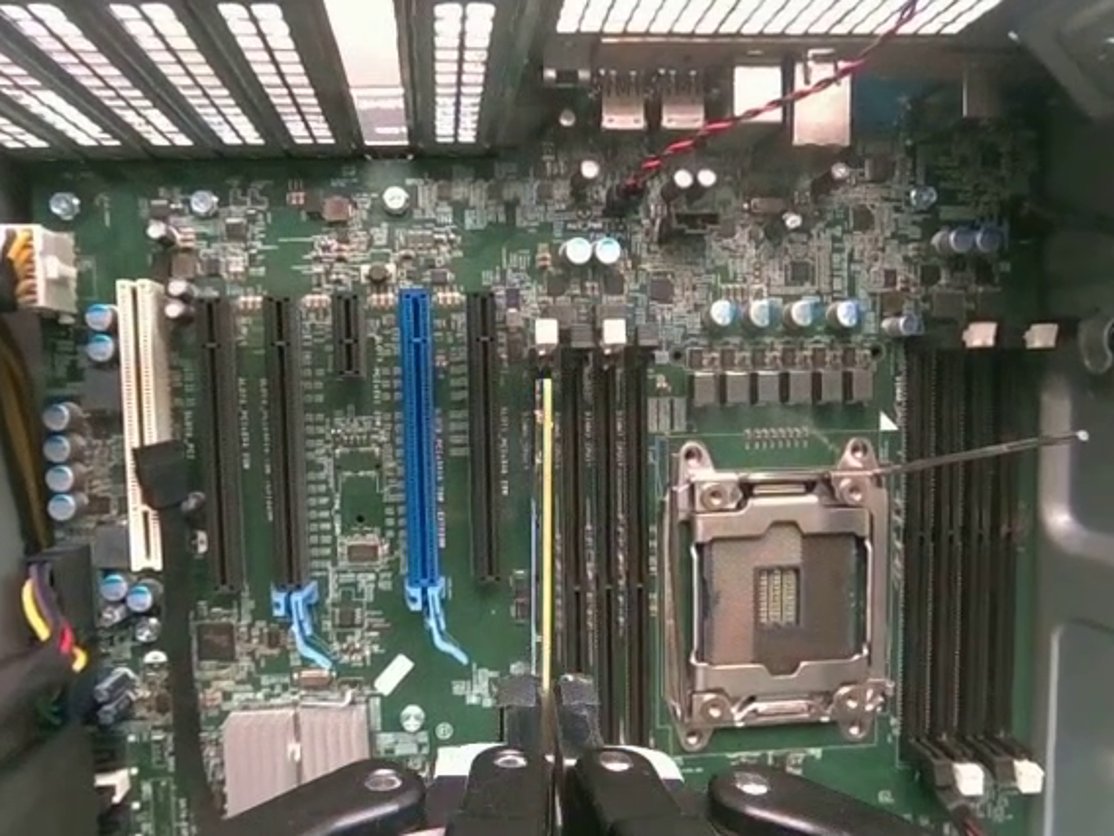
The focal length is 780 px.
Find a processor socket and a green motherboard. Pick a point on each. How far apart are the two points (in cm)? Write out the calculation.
Processor socket: pixel (781, 595), depth ~ 25.3 cm
Green motherboard: pixel (299, 273), depth ~ 23.9 cm
Gap across the image ~ 18.6 cm
Depth gap = 25.3 - 23.9 = 1.4 cm
Straight-line distance = sqrt(gap across the image**2 + depth gap**2) = sqrt(18.6**2 + 1.4**2) = 18.7 cm
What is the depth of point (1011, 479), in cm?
25.5
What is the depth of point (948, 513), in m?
0.252
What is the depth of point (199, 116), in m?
0.199
